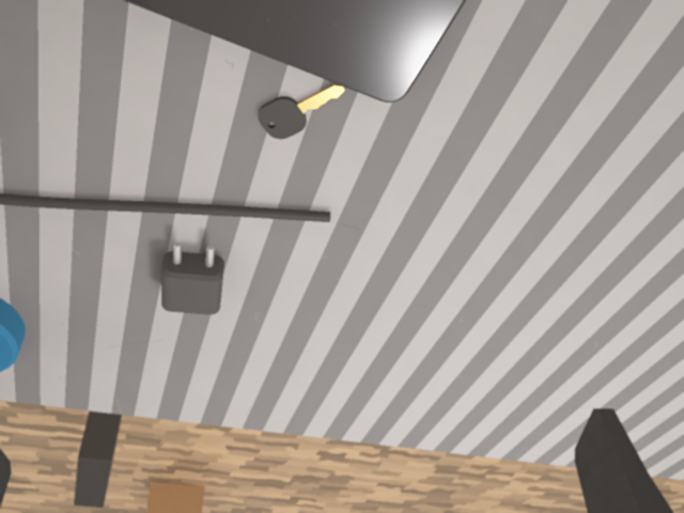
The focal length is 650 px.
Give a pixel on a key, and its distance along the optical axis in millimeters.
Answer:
[292, 112], 322 millimeters

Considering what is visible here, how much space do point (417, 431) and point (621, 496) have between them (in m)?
0.499

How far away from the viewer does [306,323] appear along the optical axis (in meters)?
0.457

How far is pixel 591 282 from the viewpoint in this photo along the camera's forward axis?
0.436 m

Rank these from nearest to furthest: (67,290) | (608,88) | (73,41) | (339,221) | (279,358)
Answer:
(73,41) → (608,88) → (339,221) → (67,290) → (279,358)

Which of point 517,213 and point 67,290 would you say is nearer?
point 517,213

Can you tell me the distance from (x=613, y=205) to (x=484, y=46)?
14.2cm

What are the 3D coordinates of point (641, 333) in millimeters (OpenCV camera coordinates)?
(225, 58, 484)

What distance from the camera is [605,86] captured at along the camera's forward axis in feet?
1.054

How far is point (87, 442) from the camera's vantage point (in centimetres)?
148.7

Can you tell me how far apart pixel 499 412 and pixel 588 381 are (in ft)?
0.263

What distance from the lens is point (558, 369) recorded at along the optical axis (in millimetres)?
516

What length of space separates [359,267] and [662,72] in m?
0.201

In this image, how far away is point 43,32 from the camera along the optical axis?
0.945 ft

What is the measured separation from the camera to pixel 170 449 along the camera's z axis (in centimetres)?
227.2

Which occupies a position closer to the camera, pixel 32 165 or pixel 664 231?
pixel 32 165

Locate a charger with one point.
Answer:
(191, 281)

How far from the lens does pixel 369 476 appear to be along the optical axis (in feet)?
8.232

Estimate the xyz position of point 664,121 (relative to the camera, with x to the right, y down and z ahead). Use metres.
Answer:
(0.169, -0.071, 0.339)
